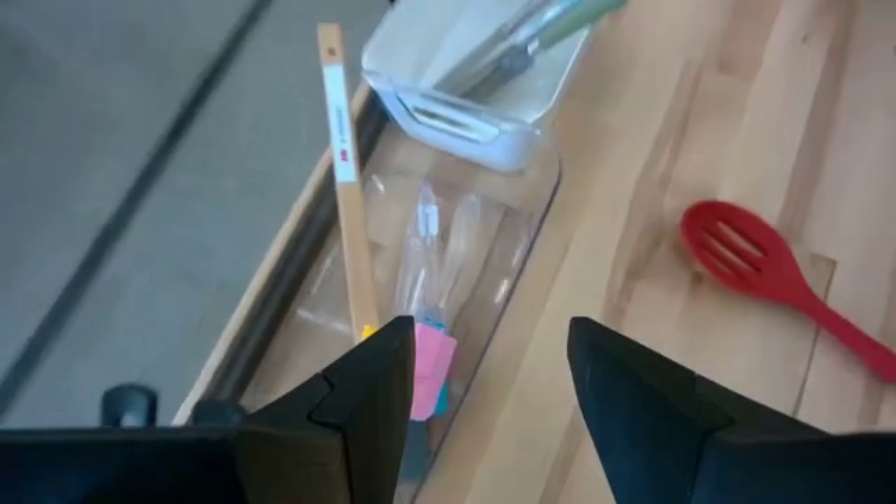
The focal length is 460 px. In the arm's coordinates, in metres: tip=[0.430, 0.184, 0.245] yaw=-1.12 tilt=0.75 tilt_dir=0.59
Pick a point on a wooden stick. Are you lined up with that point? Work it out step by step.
Wooden stick: pixel (345, 167)
Going straight down, the gripper lands at: (510, 405)
Error right in the picture ≈ -0.097 m
Error up in the picture ≈ 0.140 m
Picture right, in the arm's axes = (cos(yaw), sin(yaw)) = (cos(-1.12), sin(-1.12)) = (0.436, -0.900)
Picture up, in the arm's axes = (-sin(yaw), cos(yaw)) = (0.900, 0.436)
Move = error right × picture right + error up × picture up = -0.097 × (0.436, -0.900) + 0.140 × (0.900, 0.436) = (0.084, 0.148) m
Target = tip + move = (0.430, 0.184) + (0.084, 0.148) = (0.514, 0.332) m
Length of the move = √(0.084² + 0.148²) = 0.170 m
Lined up (within 0.02 m)? 0.170 ≥ 0.02, so no
